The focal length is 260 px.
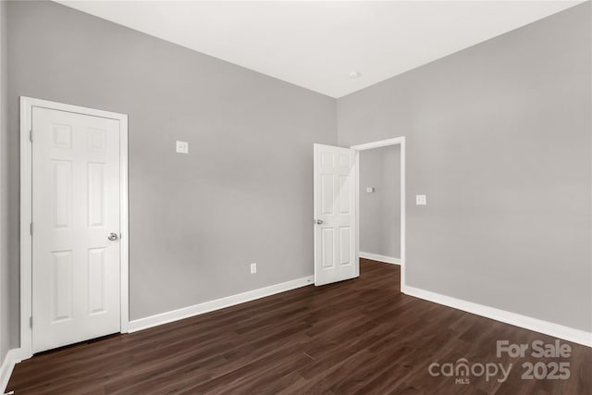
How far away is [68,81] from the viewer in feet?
8.04

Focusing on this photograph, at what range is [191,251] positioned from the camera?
3.08 m

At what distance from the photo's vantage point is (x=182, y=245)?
9.90 feet

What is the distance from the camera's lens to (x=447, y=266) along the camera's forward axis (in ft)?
10.9

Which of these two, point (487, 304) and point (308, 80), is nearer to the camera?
point (487, 304)

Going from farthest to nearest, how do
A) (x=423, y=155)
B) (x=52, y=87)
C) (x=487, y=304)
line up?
(x=423, y=155)
(x=487, y=304)
(x=52, y=87)

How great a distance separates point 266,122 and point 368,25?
1732 millimetres

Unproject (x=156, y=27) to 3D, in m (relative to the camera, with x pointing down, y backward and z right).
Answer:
(-1.79, -2.76, -1.46)

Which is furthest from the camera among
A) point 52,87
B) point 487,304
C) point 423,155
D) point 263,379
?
point 423,155

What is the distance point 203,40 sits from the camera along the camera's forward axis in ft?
9.81

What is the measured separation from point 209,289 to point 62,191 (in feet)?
5.89

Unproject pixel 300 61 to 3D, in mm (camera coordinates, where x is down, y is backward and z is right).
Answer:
(-1794, -3459, 55)

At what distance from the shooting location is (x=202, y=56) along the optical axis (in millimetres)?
3236

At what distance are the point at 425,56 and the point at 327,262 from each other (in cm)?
316

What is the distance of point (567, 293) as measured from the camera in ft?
8.18

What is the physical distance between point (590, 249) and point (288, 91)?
3888 millimetres

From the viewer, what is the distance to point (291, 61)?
3459 mm

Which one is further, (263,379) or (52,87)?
(52,87)

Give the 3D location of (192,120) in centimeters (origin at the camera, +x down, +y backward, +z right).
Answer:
(-92, -313, -123)

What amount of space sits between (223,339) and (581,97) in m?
4.07

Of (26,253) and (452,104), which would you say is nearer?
(26,253)

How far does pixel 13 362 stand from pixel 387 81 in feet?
16.9

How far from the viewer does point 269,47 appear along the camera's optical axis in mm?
3139
